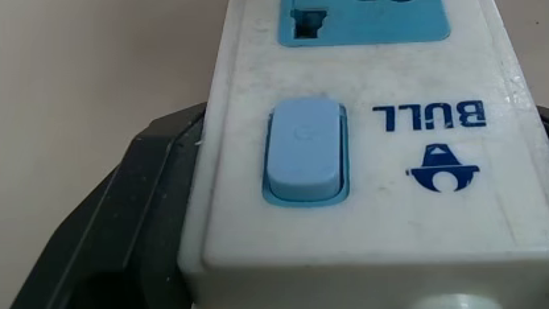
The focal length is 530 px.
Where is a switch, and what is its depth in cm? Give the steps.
Location: (304, 149)
Edges: (265, 151), (346, 151)
Size in the image = 346 − 265 = 81 px
Actual size ≈ 1.2 cm
Depth = focal length × actual size / size in the image = 530 × 1.2 / 81 = 7.9 cm
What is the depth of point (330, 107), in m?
0.082
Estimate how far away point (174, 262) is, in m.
0.069
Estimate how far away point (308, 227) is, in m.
0.070
